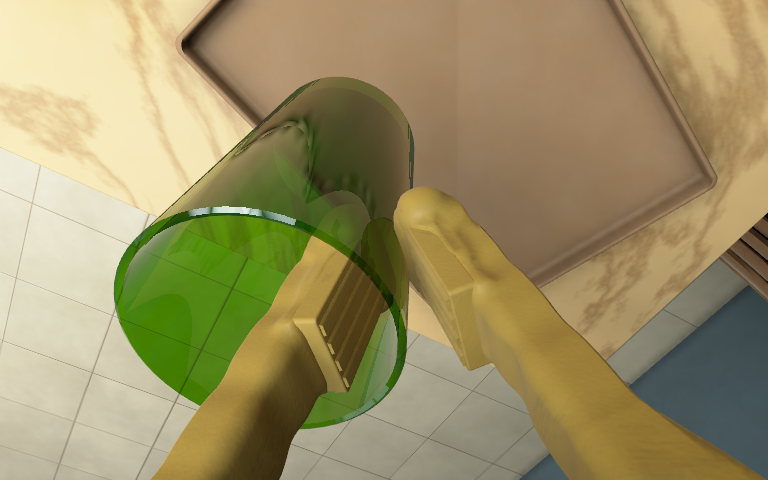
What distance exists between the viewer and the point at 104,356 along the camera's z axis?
174.5 centimetres

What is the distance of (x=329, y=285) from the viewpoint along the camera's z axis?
0.351ft

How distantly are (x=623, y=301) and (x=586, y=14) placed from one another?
0.769 feet

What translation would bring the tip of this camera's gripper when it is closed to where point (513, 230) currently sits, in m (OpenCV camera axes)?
(0.095, -0.008, 0.251)

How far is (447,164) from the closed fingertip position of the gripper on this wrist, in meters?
0.23

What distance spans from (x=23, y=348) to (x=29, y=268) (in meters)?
0.36

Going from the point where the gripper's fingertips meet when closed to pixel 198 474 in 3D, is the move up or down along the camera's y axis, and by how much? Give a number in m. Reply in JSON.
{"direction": "down", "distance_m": 0.035}

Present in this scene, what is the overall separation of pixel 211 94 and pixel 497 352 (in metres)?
0.31

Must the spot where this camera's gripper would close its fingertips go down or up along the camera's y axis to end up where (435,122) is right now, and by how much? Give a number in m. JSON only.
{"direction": "up", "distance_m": 0.080}

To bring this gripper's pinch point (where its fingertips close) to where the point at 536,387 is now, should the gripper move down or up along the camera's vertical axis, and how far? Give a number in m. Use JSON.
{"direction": "down", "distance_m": 0.022}

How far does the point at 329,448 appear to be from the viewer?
198.0 centimetres

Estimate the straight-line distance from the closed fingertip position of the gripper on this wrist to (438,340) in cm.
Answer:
33.1

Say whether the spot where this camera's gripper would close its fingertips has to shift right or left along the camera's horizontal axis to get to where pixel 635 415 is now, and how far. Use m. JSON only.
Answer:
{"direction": "right", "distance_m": 0.029}

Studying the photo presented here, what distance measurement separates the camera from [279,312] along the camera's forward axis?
107 mm

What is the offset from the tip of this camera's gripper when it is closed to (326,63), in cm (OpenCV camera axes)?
(-4.0, -11.3, 18.9)

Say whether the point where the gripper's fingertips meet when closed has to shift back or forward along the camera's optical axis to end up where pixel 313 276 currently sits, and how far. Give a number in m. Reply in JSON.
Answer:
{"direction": "back", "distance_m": 0.025}

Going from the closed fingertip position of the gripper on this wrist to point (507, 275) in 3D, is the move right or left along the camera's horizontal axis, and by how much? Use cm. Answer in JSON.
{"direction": "right", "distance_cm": 2.0}

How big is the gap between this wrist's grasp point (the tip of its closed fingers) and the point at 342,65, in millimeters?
222

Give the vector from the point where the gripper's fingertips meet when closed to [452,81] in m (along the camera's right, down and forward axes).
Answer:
(0.041, -0.103, 0.193)

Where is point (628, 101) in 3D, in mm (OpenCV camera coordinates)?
(160, -91, 334)
